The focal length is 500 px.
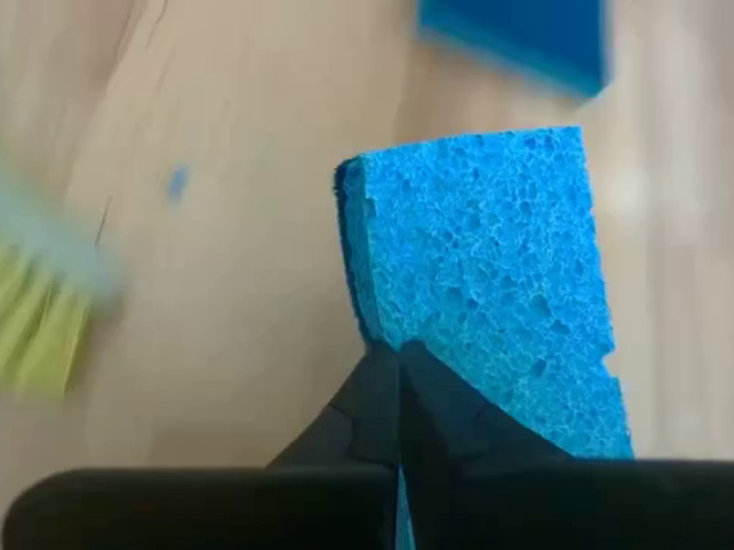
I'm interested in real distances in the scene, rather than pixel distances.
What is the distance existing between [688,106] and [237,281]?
0.29 meters

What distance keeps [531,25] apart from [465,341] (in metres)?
0.20

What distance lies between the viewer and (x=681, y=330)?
0.808ft

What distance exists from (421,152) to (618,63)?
23.6 centimetres

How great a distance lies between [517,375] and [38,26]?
0.19m

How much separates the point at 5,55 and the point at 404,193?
150mm

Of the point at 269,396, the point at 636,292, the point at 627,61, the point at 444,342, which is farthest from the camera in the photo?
the point at 627,61

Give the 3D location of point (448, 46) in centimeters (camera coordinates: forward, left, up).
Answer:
(23.7, -3.9, 10.9)

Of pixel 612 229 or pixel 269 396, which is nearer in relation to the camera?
pixel 269 396

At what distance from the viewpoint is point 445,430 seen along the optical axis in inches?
2.65

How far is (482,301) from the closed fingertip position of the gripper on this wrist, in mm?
23

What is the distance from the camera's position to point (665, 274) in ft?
0.83

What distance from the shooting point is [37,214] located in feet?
0.42

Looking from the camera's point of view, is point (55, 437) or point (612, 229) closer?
point (55, 437)

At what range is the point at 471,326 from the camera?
10.9 centimetres

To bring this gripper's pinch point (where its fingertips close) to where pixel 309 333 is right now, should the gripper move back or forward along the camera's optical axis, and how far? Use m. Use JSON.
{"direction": "forward", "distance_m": 0.066}

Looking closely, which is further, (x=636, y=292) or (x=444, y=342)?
(x=636, y=292)

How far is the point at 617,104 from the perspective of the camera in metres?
0.27

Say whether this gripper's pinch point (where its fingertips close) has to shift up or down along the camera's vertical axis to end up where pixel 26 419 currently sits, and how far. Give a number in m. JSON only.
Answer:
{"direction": "down", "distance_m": 0.022}

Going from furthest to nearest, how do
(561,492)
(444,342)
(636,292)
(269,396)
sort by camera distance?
(636,292), (269,396), (444,342), (561,492)

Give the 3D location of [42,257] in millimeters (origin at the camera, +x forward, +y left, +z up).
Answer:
(123, 83, 5)

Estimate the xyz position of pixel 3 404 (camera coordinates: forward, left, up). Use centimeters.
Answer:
(13.6, 10.3, -3.7)

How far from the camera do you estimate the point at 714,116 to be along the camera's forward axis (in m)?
0.30

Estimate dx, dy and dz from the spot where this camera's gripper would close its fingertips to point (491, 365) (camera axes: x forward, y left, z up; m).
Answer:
(0.000, -0.021, -0.001)

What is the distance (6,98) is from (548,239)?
0.17 metres

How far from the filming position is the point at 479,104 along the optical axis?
23.5 cm

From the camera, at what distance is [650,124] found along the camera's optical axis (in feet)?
0.92
